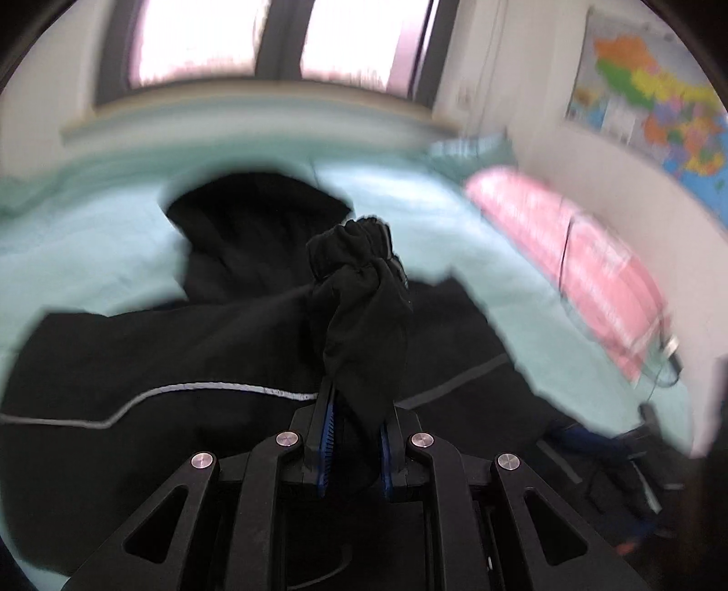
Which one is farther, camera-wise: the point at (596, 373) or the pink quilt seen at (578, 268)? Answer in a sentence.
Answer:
Of the pair the point at (596, 373) and the pink quilt seen at (578, 268), the one farther out is the pink quilt seen at (578, 268).
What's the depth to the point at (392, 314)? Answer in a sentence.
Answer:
The z-distance from the camera to the point at (392, 314) is 10.7cm.
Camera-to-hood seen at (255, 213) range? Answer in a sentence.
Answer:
Looking through the camera, the hood seen at (255, 213) is about 35.4cm away.
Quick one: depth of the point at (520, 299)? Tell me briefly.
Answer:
The depth at the point at (520, 299) is 40.2cm.
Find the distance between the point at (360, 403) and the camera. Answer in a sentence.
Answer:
The camera sees the point at (360, 403) at a depth of 9.2cm.
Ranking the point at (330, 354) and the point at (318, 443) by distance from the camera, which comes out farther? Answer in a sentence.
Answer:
Of the point at (330, 354) and the point at (318, 443), the one with the larger depth is the point at (330, 354).
